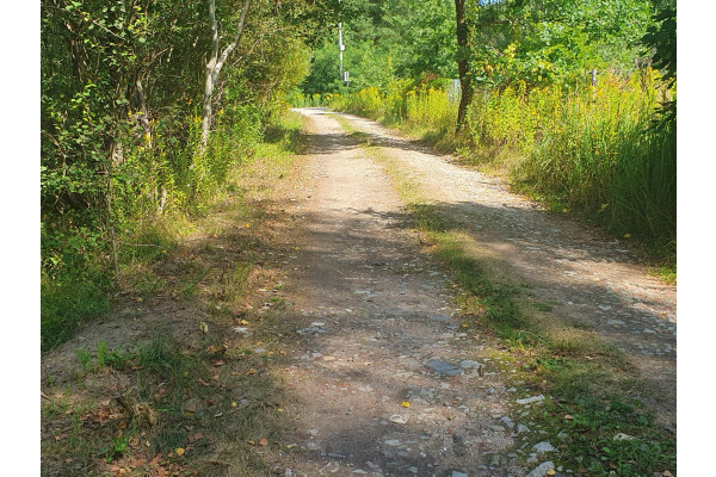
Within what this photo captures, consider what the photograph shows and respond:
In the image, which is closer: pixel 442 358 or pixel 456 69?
pixel 442 358

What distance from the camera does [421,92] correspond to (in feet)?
72.2

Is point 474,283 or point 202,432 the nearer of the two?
point 202,432

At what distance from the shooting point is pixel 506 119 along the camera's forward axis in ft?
41.7

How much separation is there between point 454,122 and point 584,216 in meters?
9.11

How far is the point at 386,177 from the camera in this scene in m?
11.9

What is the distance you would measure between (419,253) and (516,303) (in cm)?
193

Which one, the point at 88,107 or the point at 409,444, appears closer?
the point at 409,444

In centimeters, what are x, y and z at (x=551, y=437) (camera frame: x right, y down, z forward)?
(107, 109, 331)

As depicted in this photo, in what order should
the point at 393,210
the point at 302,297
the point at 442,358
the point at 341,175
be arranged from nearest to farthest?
the point at 442,358 → the point at 302,297 → the point at 393,210 → the point at 341,175

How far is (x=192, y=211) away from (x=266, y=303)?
3.18m

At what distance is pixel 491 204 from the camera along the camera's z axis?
9328 millimetres

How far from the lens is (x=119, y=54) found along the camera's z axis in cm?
650

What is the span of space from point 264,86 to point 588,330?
1163 centimetres

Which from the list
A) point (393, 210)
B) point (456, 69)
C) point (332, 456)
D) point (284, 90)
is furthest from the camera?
point (456, 69)

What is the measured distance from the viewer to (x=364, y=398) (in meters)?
3.81

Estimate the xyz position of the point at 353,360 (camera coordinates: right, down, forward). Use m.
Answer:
(-0.03, 0.88, 4.32)

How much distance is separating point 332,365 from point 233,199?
226 inches

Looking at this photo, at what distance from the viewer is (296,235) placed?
774 centimetres

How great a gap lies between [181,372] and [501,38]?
17.6m

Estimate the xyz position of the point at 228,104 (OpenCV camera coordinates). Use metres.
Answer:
(-2.23, -2.31, 10.34)

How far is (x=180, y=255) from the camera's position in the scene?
6.42 meters

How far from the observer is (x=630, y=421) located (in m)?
3.36
